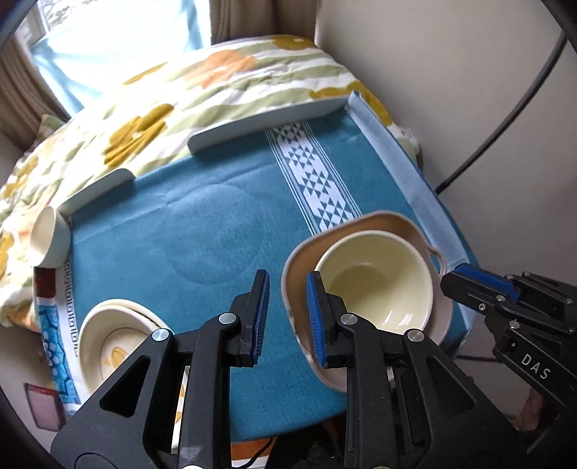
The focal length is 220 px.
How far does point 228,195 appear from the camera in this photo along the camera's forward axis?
28.1 cm

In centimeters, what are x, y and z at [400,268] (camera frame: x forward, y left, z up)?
(18.8, -10.5, -4.5)

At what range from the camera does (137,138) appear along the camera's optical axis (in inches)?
22.48

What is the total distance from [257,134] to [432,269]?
29.3 cm

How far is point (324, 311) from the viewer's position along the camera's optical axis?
0.083 metres

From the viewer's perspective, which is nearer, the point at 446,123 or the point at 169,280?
the point at 169,280

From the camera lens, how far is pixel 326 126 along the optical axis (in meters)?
0.329

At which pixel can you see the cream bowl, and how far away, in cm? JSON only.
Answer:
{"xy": [375, 281], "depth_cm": 20.3}

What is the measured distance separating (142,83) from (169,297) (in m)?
0.991

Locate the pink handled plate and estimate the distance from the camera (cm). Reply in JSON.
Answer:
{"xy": [382, 218], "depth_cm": 19.9}

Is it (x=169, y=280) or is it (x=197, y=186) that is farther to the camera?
(x=197, y=186)

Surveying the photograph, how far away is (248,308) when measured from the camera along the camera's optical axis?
84mm

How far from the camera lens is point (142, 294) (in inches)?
8.80

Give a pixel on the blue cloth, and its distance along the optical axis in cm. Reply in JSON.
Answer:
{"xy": [180, 235], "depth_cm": 25.8}

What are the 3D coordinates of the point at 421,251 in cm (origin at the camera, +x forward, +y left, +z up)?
(18.8, -12.8, -3.0)

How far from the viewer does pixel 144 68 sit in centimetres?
77.2

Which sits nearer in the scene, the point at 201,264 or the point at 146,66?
the point at 201,264

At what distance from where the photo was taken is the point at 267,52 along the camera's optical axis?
2.417 feet

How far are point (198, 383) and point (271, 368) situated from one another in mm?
187

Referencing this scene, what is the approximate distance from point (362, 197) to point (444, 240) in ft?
0.408
